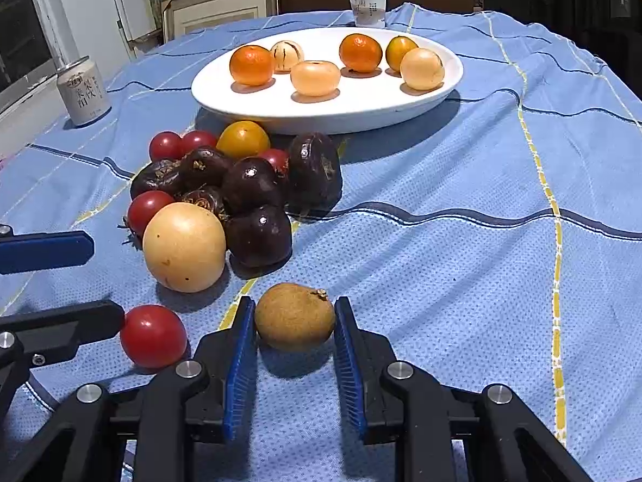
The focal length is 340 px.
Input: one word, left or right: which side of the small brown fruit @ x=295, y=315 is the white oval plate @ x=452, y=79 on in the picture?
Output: right
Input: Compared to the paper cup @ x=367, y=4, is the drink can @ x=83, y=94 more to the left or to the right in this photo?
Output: left
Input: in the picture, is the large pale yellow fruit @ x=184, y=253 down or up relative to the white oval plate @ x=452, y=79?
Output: down
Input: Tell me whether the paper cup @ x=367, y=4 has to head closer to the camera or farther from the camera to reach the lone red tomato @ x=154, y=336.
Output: closer
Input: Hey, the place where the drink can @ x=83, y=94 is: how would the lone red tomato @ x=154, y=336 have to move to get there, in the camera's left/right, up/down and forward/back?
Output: 23.3 centimeters left, 22.1 centimeters up and 24.5 centimeters forward
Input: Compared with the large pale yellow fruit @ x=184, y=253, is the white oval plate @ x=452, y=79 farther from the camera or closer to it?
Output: farther
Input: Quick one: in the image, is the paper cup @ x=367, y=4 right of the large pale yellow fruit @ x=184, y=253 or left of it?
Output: right
